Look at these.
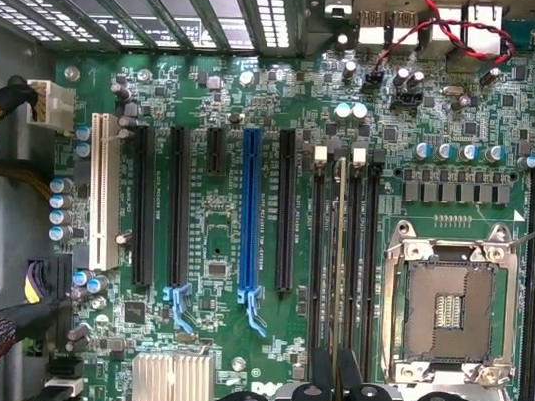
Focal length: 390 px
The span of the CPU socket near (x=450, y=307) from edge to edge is 0.08 m.
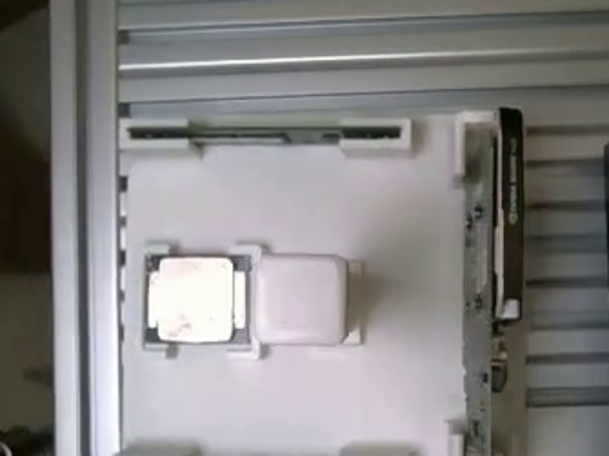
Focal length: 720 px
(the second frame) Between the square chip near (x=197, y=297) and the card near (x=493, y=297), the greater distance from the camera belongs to the square chip.
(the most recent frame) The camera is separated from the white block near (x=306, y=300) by 0.23 m.
